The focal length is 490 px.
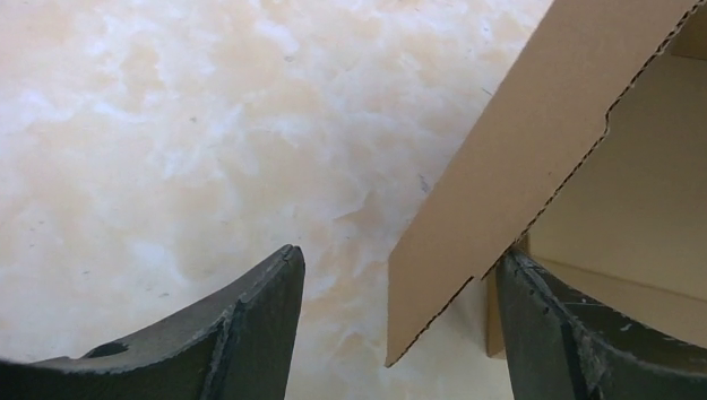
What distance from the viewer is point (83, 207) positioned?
0.652 feet

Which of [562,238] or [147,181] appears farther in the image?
[562,238]

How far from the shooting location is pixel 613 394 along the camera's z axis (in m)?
0.066

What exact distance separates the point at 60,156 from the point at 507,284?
178 millimetres

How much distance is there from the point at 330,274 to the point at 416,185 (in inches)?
2.76

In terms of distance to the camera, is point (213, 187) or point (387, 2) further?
point (387, 2)

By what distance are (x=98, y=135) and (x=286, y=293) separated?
0.432ft

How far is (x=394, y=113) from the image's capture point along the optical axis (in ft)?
0.897

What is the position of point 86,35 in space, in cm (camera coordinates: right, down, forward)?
(-11.9, -7.4, 22.8)

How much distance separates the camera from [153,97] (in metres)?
0.227

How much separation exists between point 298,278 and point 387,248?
99 millimetres

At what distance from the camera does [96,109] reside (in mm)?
216

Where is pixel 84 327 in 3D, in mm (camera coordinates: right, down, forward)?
(-95, 45, 183)

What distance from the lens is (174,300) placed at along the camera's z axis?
0.197 m

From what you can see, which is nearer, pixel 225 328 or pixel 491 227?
pixel 225 328

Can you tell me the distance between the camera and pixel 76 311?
0.604 feet

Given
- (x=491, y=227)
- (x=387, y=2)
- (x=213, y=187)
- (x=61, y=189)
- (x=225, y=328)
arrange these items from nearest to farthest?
(x=225, y=328) → (x=491, y=227) → (x=61, y=189) → (x=213, y=187) → (x=387, y=2)

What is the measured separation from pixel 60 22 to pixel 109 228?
0.100 metres

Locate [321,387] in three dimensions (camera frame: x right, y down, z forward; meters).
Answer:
(-0.012, 0.077, 0.202)

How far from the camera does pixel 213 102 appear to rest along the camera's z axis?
23.7 centimetres

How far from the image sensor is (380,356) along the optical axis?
216mm

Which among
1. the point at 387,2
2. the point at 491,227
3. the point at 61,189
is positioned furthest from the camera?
the point at 387,2

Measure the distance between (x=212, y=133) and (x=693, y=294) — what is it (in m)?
0.272
